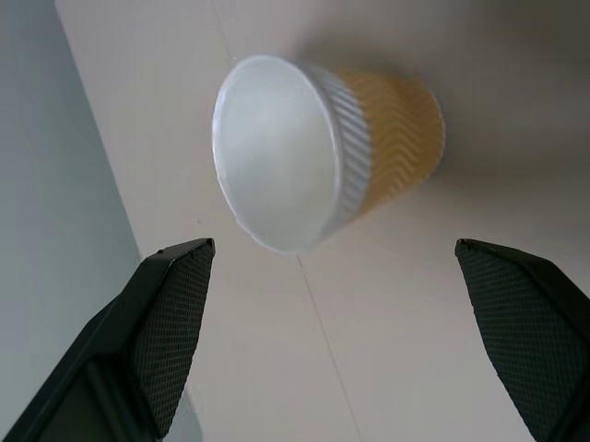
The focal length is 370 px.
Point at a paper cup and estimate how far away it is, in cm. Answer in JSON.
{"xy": [288, 152], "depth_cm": 14.8}
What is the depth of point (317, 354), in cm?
29.5
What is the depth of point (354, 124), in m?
0.115
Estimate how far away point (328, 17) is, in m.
0.198
